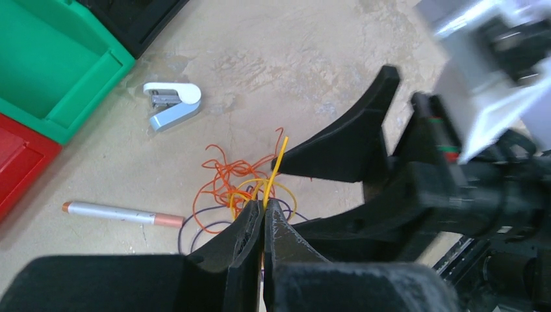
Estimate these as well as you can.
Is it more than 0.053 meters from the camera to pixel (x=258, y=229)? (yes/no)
Yes.
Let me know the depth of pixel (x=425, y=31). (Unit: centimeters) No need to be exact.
49 centimeters.
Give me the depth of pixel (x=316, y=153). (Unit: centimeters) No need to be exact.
22 centimeters.
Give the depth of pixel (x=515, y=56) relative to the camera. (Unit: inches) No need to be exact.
4 inches.
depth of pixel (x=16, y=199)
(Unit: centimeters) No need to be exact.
27 centimeters.
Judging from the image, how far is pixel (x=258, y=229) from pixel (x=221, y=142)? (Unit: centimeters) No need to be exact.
27 centimeters.
